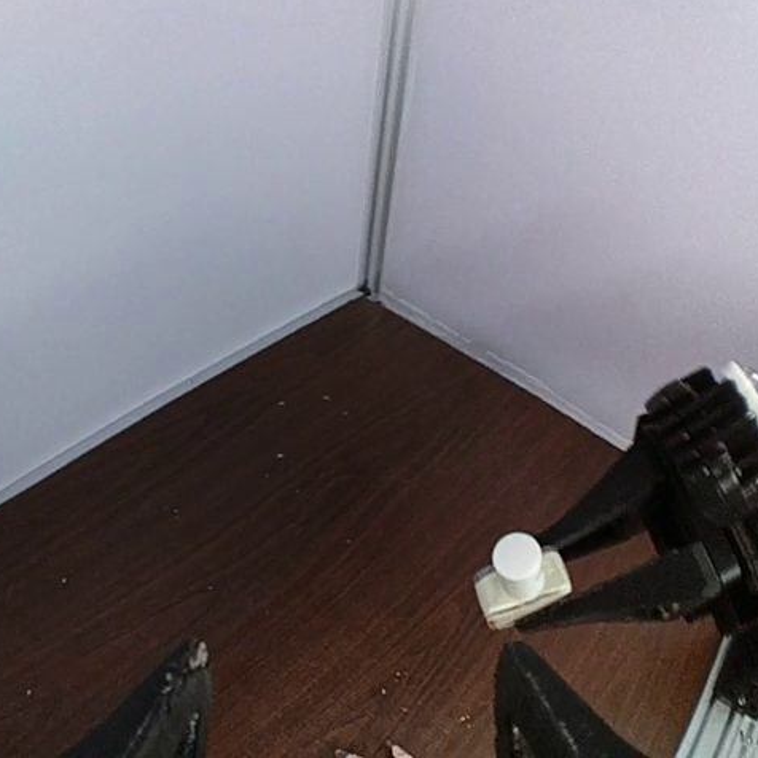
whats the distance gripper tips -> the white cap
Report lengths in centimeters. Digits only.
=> 8.4
